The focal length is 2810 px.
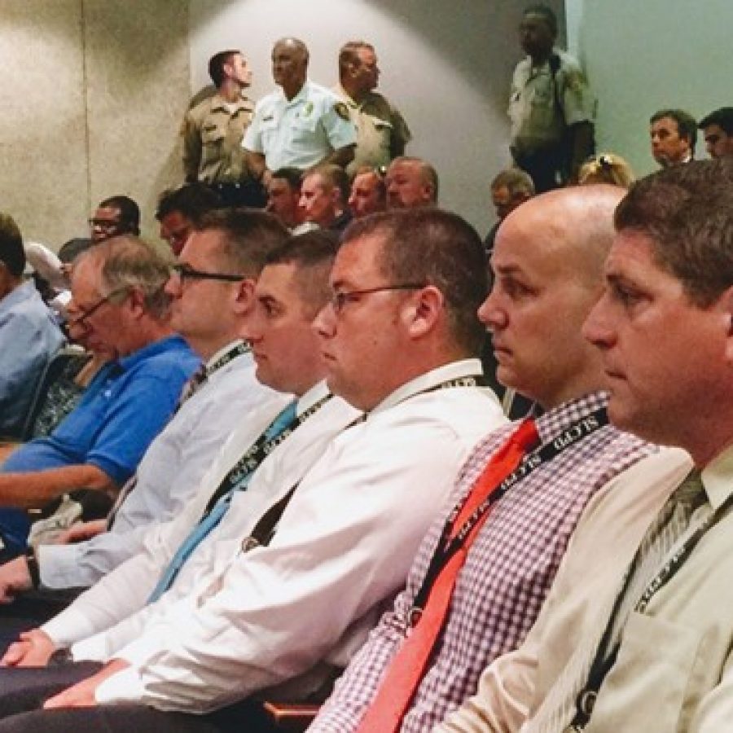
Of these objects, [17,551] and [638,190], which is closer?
[638,190]

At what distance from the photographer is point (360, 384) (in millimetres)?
4384

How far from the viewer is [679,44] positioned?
1487cm

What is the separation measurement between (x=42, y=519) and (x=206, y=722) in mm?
2605

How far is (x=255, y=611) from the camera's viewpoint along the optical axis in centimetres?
398

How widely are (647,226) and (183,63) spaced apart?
1605 centimetres

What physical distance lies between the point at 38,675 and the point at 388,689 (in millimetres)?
1138

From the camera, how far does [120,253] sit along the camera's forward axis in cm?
693

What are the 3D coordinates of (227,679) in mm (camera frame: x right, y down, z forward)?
(-199, 449, 4040)

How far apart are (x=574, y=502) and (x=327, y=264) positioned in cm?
195

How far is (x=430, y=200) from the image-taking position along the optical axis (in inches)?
495

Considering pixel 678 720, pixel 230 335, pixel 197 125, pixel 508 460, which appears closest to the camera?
pixel 678 720

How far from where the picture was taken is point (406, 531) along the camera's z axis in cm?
395

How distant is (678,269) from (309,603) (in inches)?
54.9

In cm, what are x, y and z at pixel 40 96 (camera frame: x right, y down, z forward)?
(-211, -175, 1825)

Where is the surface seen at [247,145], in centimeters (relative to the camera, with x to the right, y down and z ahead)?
(-71, -133, 1688)

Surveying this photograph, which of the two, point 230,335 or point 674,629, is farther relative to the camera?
point 230,335

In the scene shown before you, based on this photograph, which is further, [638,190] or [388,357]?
[388,357]

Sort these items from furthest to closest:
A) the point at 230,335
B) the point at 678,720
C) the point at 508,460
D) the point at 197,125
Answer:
the point at 197,125 → the point at 230,335 → the point at 508,460 → the point at 678,720

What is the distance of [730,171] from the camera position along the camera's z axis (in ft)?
8.69

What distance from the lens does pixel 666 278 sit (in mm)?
2695

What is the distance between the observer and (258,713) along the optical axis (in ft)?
13.7

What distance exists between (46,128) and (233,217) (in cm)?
1226
